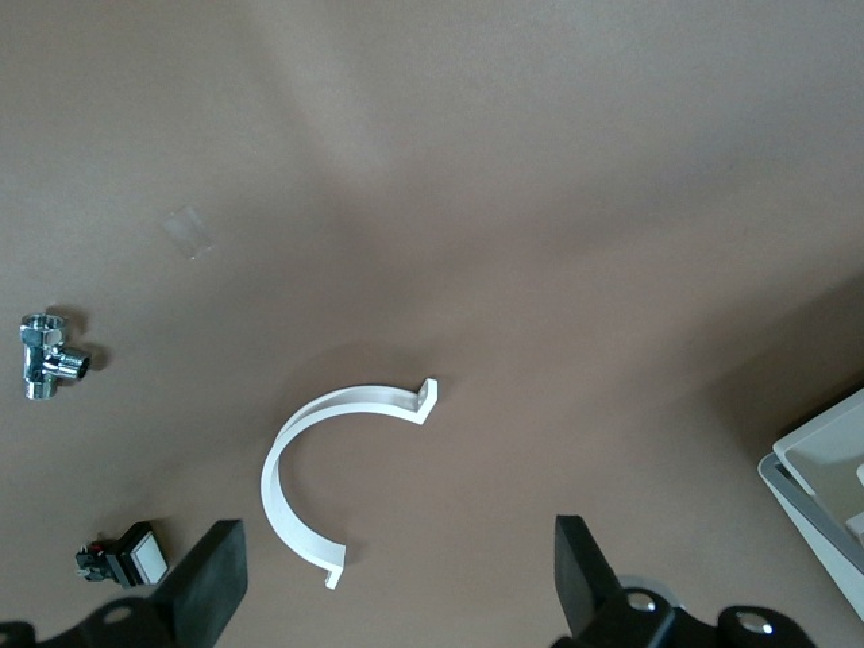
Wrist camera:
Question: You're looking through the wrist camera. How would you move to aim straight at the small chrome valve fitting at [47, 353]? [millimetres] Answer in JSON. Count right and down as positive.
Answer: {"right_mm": -248, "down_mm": -31}

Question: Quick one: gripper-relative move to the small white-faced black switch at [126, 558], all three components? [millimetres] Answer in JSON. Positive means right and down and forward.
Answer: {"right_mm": -226, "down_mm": 131, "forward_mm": 219}

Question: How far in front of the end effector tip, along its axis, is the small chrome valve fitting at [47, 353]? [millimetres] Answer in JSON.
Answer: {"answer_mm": 183}

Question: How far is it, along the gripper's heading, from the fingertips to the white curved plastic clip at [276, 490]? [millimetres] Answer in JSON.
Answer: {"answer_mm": 234}

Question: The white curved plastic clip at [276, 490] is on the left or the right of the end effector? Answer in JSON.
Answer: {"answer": "left"}

